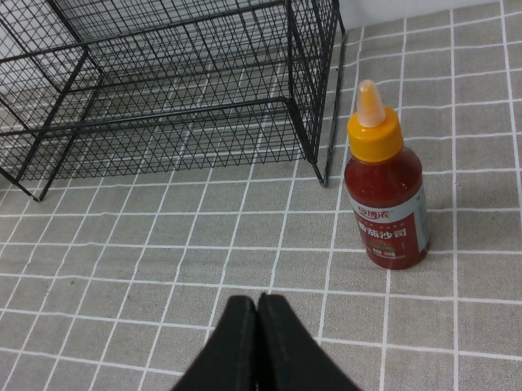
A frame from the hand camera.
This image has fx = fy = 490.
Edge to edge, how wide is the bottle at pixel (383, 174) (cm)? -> 5.1
